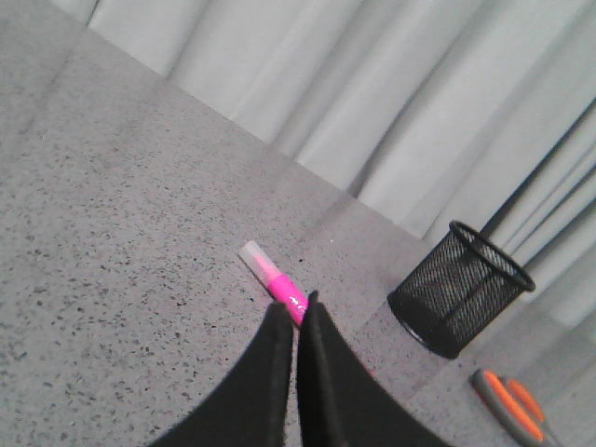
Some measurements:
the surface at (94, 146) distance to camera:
0.341 metres
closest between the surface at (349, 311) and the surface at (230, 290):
the surface at (230, 290)
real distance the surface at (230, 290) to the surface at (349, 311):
0.120 metres
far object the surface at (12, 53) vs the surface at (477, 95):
the surface at (477, 95)
